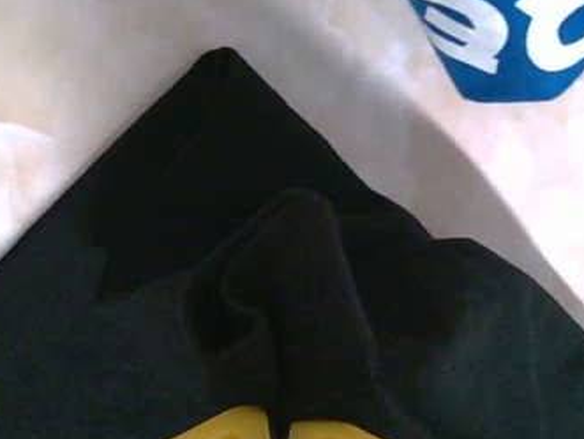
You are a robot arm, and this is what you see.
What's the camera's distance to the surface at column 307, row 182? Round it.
Approximately 18 centimeters.
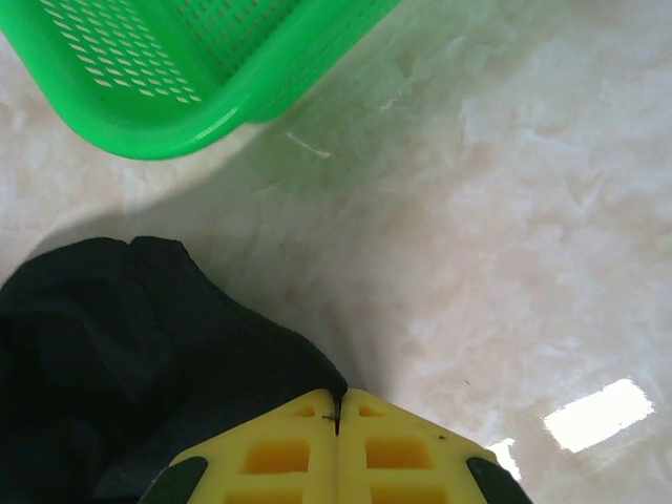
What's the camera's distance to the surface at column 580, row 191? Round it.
Approximately 21 centimeters.
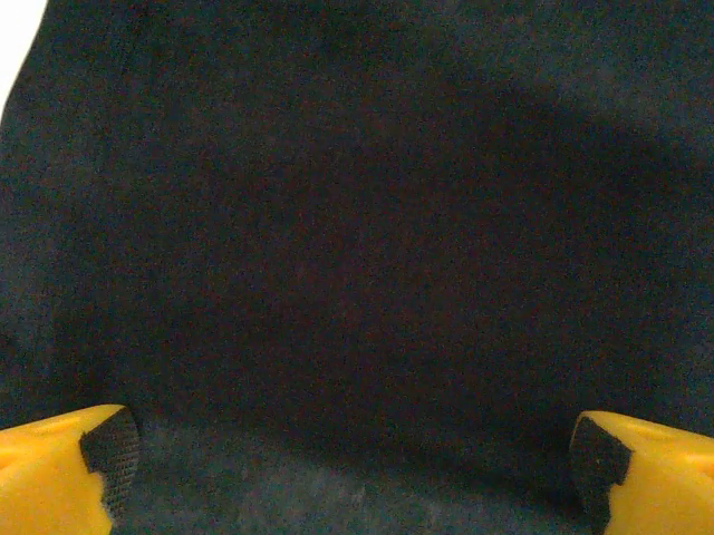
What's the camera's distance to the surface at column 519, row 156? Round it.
Approximately 10 centimeters.
